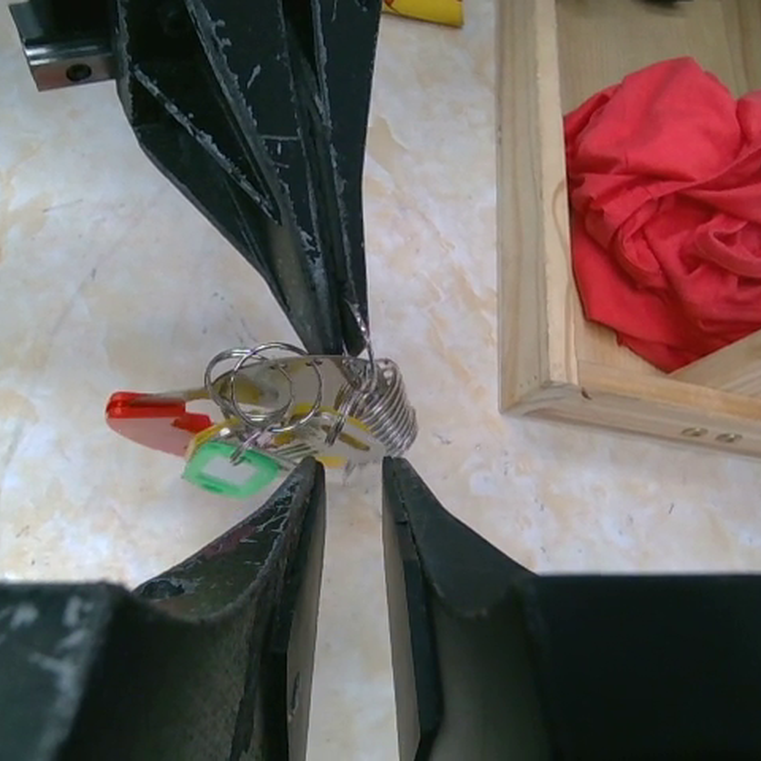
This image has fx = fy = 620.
Pulling the green tag at (240,474) toward the side edge of the photo it's farthest from: right or left?
A: right B: left
A: right

Would swinging the camera left bring the red cloth at (726,213) closer to the middle of the image?
A: yes B: no
B: no

